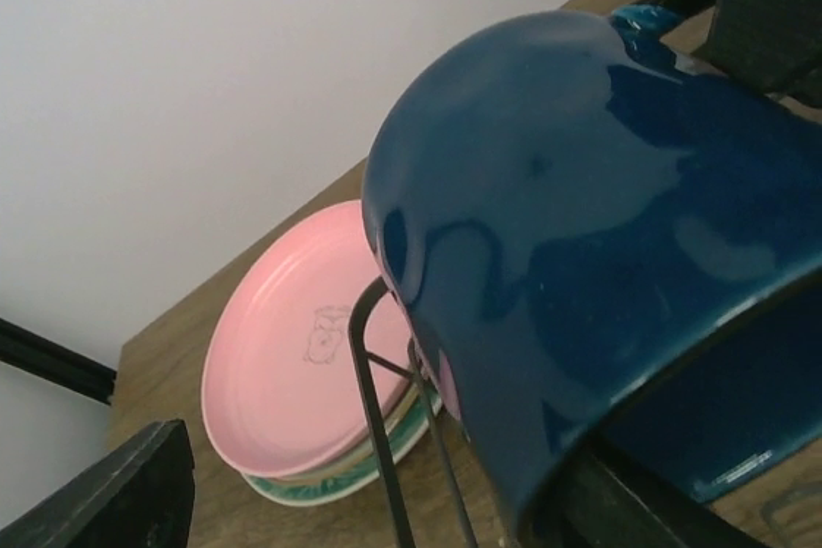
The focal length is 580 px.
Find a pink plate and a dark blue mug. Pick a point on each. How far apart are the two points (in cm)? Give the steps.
Pink plate: pixel (280, 396), depth ≈ 39.5 cm
Dark blue mug: pixel (592, 216), depth ≈ 8.3 cm
Gap in the image plane ≈ 14.0 cm
Depth gap = 39.5 − 8.3 = 31.2 cm
Straight-line distance = √(gap in the image plane² + depth gap²) = √(14.0² + 31.2²) = 34.2 cm
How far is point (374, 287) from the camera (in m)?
0.257
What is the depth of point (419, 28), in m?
0.474
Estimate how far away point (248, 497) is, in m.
0.403
